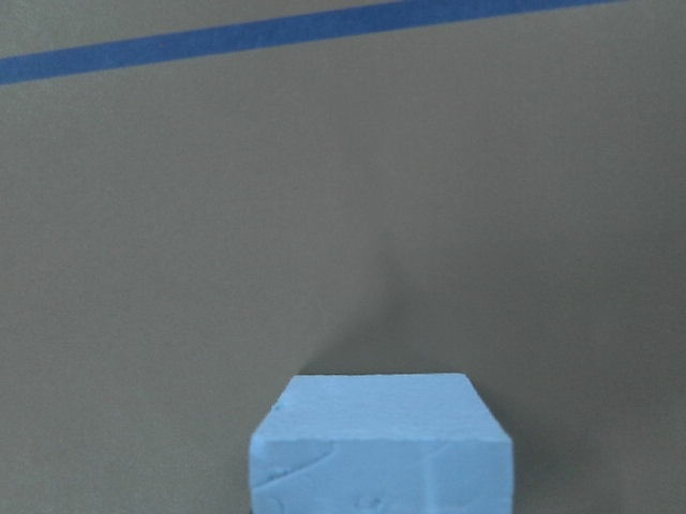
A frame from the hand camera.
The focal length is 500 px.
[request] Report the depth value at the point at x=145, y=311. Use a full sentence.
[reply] The estimated depth of the point at x=145, y=311 from the camera is 183 millimetres.
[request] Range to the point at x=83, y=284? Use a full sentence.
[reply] The point at x=83, y=284 is at a depth of 185 millimetres.
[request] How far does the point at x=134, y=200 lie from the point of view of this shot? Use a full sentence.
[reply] From where the picture was taken, the point at x=134, y=200 is about 183 millimetres away.
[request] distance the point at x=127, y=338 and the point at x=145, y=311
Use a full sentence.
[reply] The segment joining the point at x=127, y=338 and the point at x=145, y=311 has a length of 13 millimetres.
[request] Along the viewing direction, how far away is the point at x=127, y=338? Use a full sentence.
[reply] Looking through the camera, the point at x=127, y=338 is about 184 millimetres away.
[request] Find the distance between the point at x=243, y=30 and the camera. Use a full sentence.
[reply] The camera's distance to the point at x=243, y=30 comes out to 180 millimetres.
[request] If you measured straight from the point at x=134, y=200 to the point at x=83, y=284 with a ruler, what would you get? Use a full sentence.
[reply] The actual distance between the point at x=134, y=200 and the point at x=83, y=284 is close to 37 millimetres.
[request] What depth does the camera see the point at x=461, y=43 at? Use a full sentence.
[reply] The z-distance from the camera to the point at x=461, y=43 is 173 millimetres.
